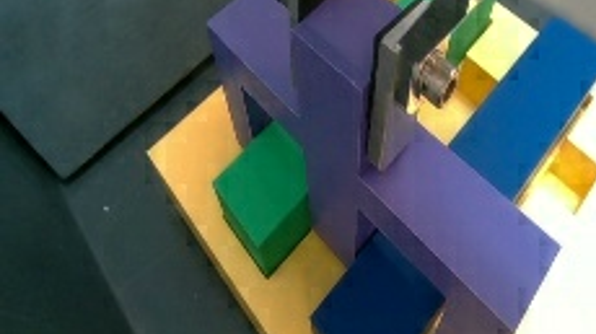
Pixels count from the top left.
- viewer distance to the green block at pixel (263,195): 19.7 centimetres
